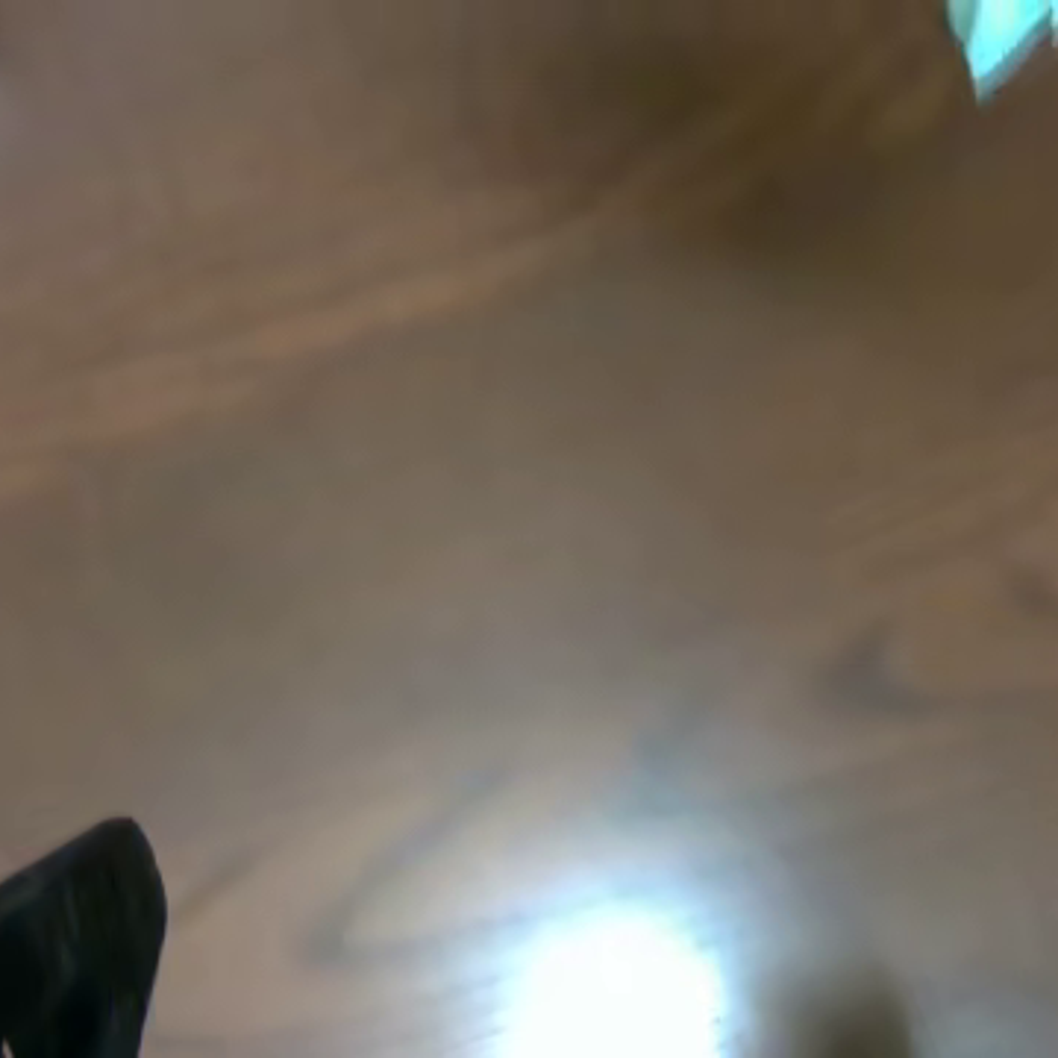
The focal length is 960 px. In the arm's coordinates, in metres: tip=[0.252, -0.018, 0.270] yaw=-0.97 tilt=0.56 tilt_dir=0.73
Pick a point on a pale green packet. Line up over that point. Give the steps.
Pale green packet: at (994, 48)
Going straight down, the gripper lands at: (679, 704)
Gap right in the image: about 0.125 m
Gap up in the image: about 0.255 m
Image right, in the arm's axes = (cos(yaw), sin(yaw)) = (cos(-0.97), sin(-0.97)) = (0.565, -0.825)
Image up, in the arm's axes = (-sin(yaw), cos(yaw)) = (0.825, 0.565)
Move = gap right * image right + gap up * image up = 0.125 * (0.565, -0.825) + 0.255 * (0.825, 0.565) = (0.281, 0.041) m
Target = tip + move = (0.252, -0.018) + (0.281, 0.041) = (0.533, 0.023) m
Distance to move = sqrt(0.281^2 + 0.041^2) = 0.284 m
Lined up before moving (within 0.02 m)? 0.284 >= 0.02, so no
